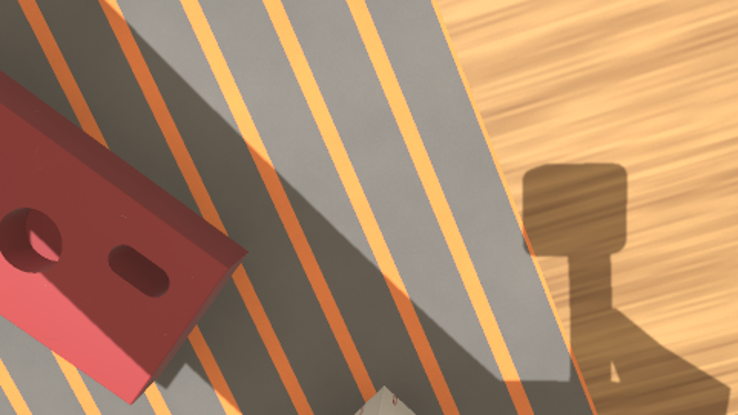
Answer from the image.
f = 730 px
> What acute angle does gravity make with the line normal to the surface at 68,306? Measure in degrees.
0 degrees
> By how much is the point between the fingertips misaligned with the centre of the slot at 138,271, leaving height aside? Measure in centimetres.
10.5 centimeters
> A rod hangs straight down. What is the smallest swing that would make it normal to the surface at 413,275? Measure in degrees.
0 degrees
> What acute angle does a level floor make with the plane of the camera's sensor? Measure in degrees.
11 degrees
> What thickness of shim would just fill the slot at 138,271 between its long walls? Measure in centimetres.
1.2 centimeters
